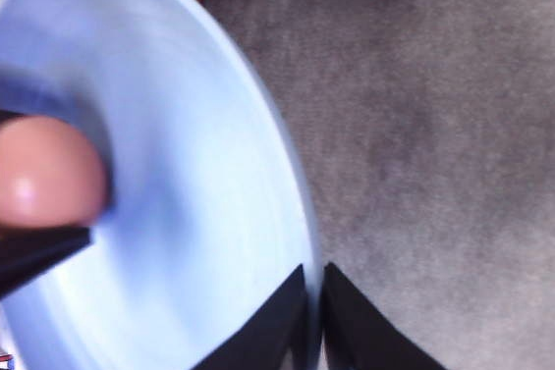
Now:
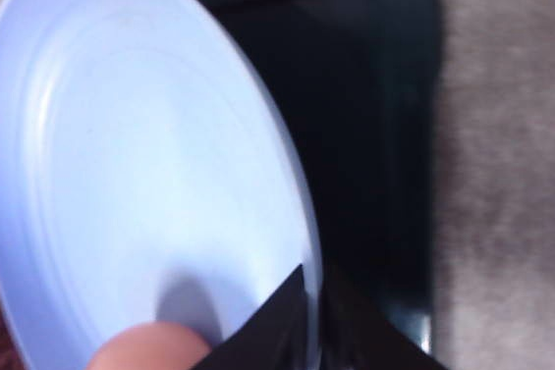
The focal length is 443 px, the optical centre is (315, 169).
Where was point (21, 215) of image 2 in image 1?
out of view
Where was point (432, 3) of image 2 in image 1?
out of view
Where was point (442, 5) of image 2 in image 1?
out of view
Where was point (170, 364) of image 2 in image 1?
out of view
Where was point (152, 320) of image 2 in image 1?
out of view
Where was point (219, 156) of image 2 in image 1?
out of view
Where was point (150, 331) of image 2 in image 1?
out of view
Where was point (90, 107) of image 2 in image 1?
out of view
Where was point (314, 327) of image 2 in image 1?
on the gripper
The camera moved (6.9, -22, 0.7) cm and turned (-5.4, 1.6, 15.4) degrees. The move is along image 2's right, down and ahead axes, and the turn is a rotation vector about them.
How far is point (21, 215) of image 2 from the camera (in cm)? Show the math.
Same point in image 1: out of view, so can't triangulate
Depth by eye ≈ 21.7 cm
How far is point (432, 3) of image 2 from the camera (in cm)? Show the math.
Same point in image 1: out of view, so can't triangulate
Depth by eye ≈ 11.0 cm
